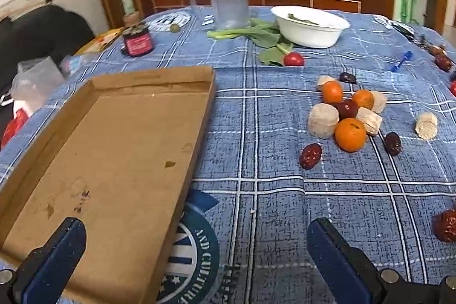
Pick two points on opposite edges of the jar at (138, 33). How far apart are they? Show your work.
Real size ≈ 5.5 cm
Opposite edges: (122, 38), (149, 30)
Size in pixels = √((149 - 122)² + (38 - 30)²) = 28 px
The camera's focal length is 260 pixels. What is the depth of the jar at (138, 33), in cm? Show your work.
Depth = focal length × real size / size in pixels = 260 × 5.5 / 28 = 51.1 cm
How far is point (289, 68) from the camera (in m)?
0.359
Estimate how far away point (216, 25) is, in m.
0.521
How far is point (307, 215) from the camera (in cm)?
20.4
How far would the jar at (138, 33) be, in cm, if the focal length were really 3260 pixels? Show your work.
Depth = focal length × real size / size in pixels = 3260 × 5.5 / 28 = 640.4 cm
